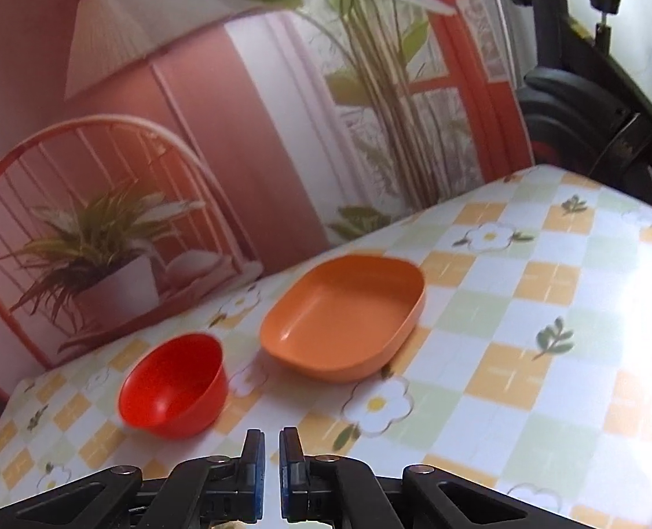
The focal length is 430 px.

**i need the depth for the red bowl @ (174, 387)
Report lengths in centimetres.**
41.5

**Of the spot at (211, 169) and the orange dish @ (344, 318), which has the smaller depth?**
orange dish @ (344, 318)

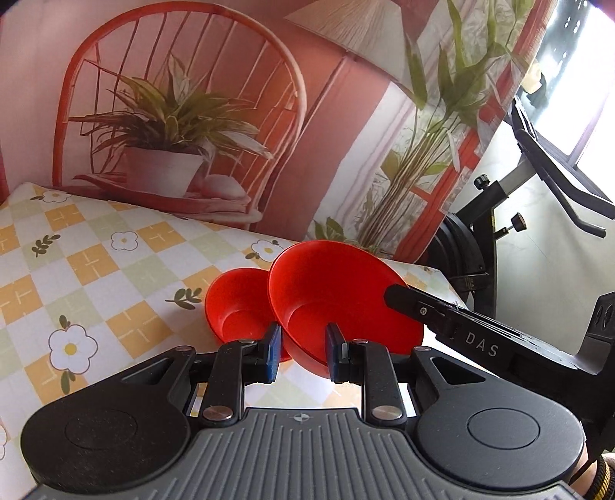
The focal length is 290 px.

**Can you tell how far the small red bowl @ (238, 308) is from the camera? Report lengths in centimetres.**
32.9

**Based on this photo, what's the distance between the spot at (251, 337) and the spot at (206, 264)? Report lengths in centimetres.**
12.4

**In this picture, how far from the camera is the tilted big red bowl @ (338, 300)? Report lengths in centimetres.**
21.9

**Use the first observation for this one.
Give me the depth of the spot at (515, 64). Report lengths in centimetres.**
85.3

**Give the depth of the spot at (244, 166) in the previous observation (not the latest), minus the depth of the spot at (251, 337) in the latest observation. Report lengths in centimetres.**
29.3

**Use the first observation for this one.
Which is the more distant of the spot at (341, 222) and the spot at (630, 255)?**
spot at (341, 222)

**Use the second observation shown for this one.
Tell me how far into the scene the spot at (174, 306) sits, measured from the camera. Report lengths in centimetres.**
30.9

